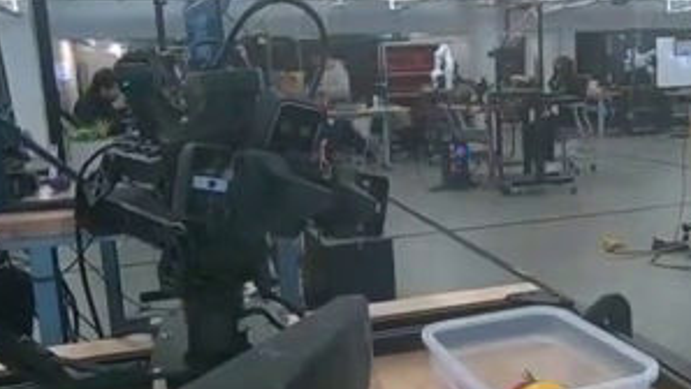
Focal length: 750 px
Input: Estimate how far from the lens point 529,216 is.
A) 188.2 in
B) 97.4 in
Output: A)
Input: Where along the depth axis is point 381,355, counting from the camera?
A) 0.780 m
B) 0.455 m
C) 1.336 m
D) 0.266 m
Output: A)
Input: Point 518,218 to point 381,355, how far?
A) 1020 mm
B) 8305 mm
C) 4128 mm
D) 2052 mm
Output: C)
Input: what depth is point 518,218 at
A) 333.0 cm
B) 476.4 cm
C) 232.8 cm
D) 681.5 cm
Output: B)
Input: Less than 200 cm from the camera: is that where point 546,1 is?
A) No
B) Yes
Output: A)
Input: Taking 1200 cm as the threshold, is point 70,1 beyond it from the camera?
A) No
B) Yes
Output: A)
